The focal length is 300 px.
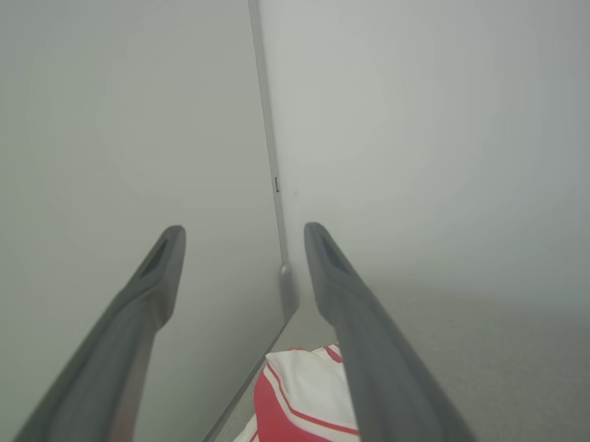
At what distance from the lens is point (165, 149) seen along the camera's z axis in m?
0.389

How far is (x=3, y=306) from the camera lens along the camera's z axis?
24.3cm

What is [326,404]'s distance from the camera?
25.7 centimetres

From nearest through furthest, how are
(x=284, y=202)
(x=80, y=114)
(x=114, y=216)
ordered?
1. (x=80, y=114)
2. (x=114, y=216)
3. (x=284, y=202)

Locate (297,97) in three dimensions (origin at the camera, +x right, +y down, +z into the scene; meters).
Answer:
(0.004, -0.238, 0.573)

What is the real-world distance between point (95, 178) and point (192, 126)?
0.545 ft

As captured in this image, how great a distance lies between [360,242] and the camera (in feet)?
2.169

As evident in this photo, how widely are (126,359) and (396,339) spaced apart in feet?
0.188

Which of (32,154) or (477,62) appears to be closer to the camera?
(32,154)

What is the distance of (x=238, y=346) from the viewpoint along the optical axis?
61.6 centimetres

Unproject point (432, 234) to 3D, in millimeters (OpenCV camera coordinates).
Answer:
(251, 25, 587)

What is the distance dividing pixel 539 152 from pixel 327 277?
0.529 metres

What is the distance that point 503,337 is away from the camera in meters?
0.372

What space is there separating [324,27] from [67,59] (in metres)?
0.397

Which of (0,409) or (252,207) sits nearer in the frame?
(0,409)

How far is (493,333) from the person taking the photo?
37.8cm

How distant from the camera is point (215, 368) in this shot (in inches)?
21.82

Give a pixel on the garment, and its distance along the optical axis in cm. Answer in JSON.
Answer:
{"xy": [303, 393], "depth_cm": 26.9}
